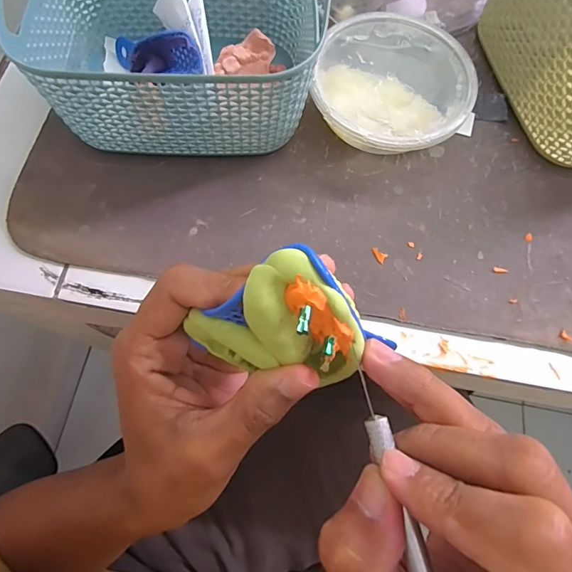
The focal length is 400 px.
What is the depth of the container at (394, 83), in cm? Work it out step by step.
Endpoints: (311, 86), (478, 85)
True size ≈ 11.2 cm
Size in the image = sqrt((478 - 311)^2 + (86 - 85)^2) = 167 px
Depth = focal length * true size / size in the image = 400 * 11.2 / 167 = 26.8 cm
